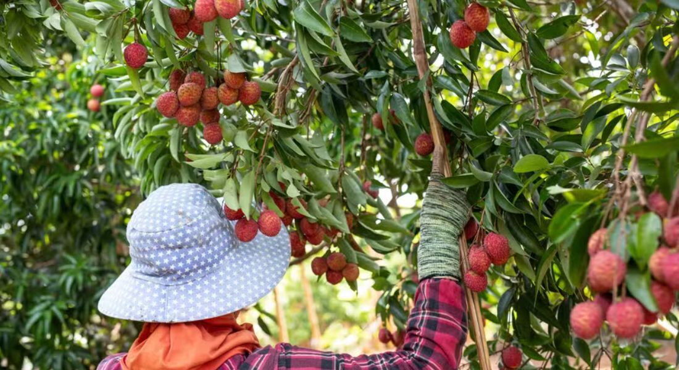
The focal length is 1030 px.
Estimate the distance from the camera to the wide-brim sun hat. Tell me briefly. The wide-brim sun hat sits 5.9 ft from the camera.
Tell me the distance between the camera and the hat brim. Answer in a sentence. In camera coordinates, the hat brim has a depth of 5.9 ft.
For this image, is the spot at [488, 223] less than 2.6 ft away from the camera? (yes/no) no
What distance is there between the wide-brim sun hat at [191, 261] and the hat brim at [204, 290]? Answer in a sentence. The wide-brim sun hat at [191, 261] and the hat brim at [204, 290] are 0.2 ft apart.
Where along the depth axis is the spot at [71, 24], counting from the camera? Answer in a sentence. Seen from the camera, the spot at [71, 24] lies at a depth of 6.1 ft.
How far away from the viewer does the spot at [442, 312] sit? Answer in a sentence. From the look of it, the spot at [442, 312] is 5.9 ft from the camera.
